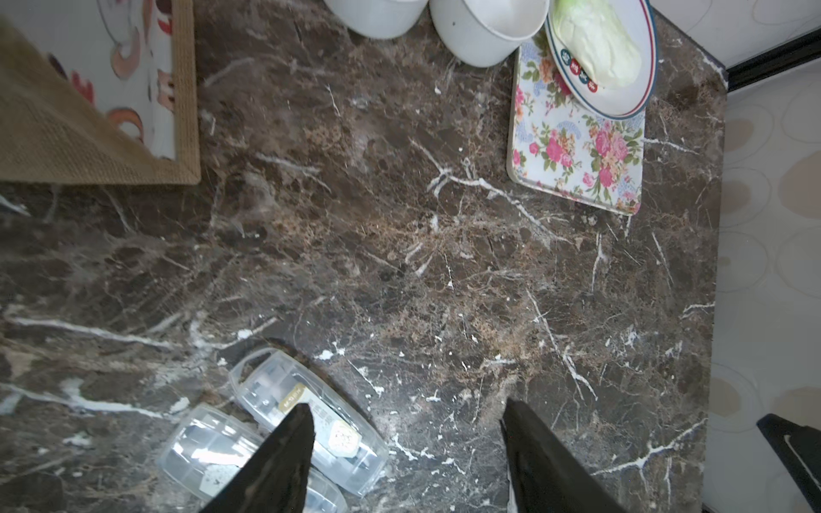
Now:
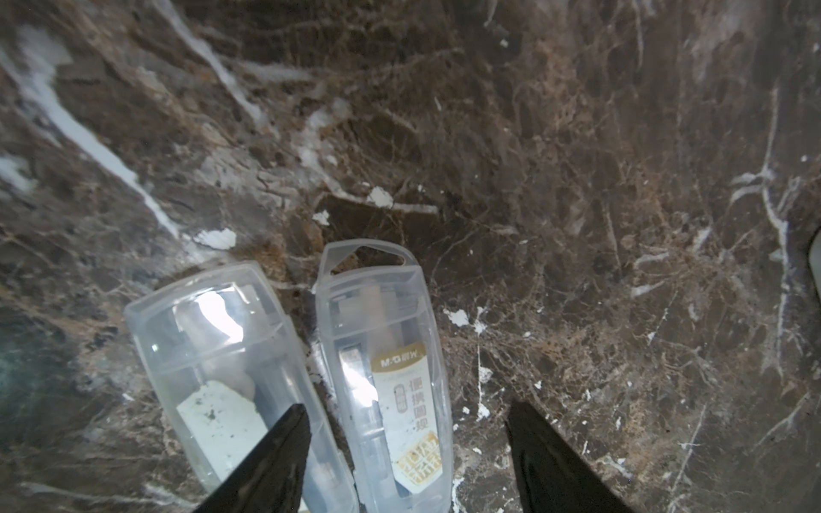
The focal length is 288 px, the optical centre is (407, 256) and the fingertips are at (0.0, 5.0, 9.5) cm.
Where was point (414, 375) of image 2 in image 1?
[306, 399]
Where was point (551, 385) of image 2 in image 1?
[410, 348]
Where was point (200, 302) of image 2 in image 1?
[186, 436]
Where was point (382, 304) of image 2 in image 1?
[271, 379]
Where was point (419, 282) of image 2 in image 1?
[282, 357]
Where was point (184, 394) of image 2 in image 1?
[199, 480]
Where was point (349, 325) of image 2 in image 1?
[259, 400]
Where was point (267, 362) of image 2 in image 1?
[231, 442]
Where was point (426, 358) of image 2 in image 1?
[307, 388]
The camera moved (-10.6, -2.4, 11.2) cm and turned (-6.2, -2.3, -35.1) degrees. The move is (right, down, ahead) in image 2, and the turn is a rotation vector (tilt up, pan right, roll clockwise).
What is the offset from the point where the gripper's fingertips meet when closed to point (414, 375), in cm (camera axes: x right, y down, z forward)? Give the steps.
Match in image 1: (306, 399)
Lens distortion: small
With the camera's turn undone = (306, 399) rotated by (6.2, 2.3, 35.1) degrees = (270, 287)
Parallax in x = 270 - 414 = -144 px
Pixels from centre = 270 - 407 = -137 px
Depth = (focal length · move right - pixels from centre · move ahead) / parallax = (288 · (-10.6) - (-137) · 11.2) / (-144) = (-3052.8 - (-1534.4)) / (-144) = -1518.4 / (-144) = 10.5 cm
Right of the camera ≈ 0.3 cm
Down from the camera ≈ 4.1 cm
Offset = (right, down, depth) - fingertips = (0.3, 4.1, 10.5) - (0.0, 5.0, 9.5) = (0.3, -0.9, 1.0) cm
Is that point where the fingertips would close? maybe
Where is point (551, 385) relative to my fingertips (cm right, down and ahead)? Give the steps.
Match in image 1: (410, 348)
Lens distortion: small
With the camera's turn undone = (410, 348) rotated by (6.2, 2.3, 35.1) degrees = (378, 305)
Parallax in x = 378 - 551 = -173 px
Pixels from centre = 378 - 407 = -29 px
Depth = (focal length · move right - pixels from centre · move ahead) / parallax = (288 · (-10.6) - (-29) · 11.2) / (-173) = (-3052.8 - (-324.8)) / (-173) = -2728 / (-173) = 15.8 cm
Right of the camera ≈ 8.0 cm
Down from the camera ≈ 6.6 cm
Offset = (right, down, depth) - fingertips = (8.0, 6.6, 15.8) - (0.0, 5.0, 9.5) = (8.0, 1.6, 6.3) cm
Is that point where the fingertips would close? no
